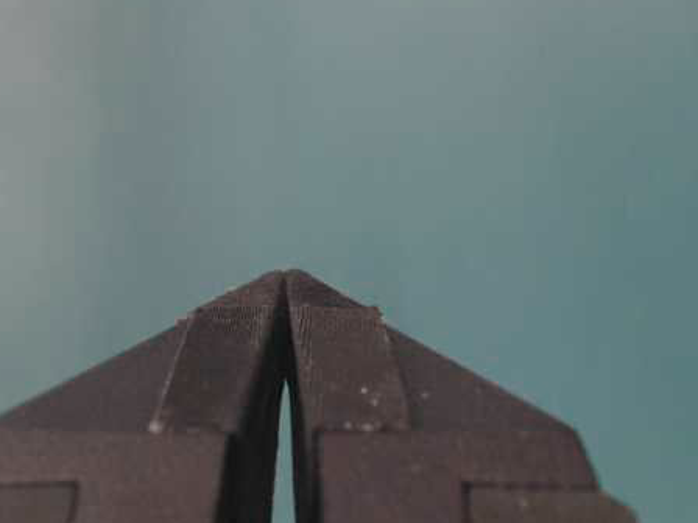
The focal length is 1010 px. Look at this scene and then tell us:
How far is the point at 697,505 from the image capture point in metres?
0.262

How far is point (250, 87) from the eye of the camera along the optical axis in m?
0.305

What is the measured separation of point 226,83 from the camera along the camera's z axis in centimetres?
30.5

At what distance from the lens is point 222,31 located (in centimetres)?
31.1

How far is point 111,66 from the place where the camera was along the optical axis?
1.008ft

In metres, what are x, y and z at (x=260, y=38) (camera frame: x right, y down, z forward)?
(-0.027, -0.068, 0.310)

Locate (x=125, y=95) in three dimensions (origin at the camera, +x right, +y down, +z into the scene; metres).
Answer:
(-0.067, -0.050, 0.304)

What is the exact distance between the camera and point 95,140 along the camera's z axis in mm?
299

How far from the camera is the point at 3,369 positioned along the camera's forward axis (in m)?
0.279

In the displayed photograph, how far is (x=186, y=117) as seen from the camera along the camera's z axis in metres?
0.302

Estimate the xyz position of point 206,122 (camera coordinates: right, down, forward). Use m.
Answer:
(-0.042, -0.042, 0.301)

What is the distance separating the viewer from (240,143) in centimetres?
29.9
